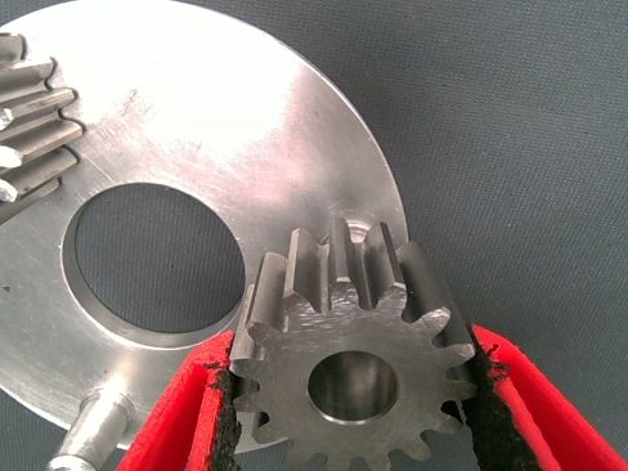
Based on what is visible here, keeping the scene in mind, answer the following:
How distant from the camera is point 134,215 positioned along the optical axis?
134 mm

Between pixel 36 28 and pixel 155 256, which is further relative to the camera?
pixel 155 256

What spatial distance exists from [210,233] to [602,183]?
10.3cm

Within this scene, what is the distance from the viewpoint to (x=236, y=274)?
0.458 feet

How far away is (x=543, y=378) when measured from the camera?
7.6 centimetres

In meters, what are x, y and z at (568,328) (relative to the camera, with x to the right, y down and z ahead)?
(0.074, 0.027, 0.146)

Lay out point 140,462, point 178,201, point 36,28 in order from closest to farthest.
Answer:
1. point 140,462
2. point 36,28
3. point 178,201

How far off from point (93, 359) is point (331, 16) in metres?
0.12

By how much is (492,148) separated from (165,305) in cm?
10.0

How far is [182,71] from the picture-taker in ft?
0.37

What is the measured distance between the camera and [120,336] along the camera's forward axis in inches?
5.65

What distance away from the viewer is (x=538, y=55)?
4.53 inches

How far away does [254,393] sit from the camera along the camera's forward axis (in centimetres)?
8.4

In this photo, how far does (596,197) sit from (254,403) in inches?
4.01

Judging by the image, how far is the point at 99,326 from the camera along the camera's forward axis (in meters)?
0.14

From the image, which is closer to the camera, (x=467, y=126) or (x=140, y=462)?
(x=140, y=462)

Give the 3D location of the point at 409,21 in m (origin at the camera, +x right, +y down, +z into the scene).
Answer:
(0.022, -0.049, 0.113)

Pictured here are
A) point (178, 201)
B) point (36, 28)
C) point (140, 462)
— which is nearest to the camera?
point (140, 462)

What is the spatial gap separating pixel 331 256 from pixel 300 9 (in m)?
0.06

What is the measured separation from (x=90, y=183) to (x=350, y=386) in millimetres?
82

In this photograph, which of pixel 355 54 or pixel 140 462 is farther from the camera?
pixel 355 54

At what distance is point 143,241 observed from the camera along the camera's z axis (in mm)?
137

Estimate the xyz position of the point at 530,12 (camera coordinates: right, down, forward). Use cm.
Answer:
(4.9, -5.1, 11.1)
